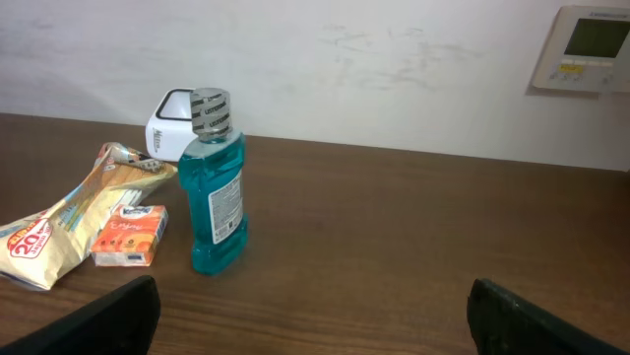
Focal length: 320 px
Which way should the gripper move sideways to back away from the bottle at 213,158, left or right, from the camera's view?
Answer: Right
If the bottle at 213,158 were knocked straight sideways toward the farther of the photo's left and right edges, which edge would it head for, right or left?
Answer: Right
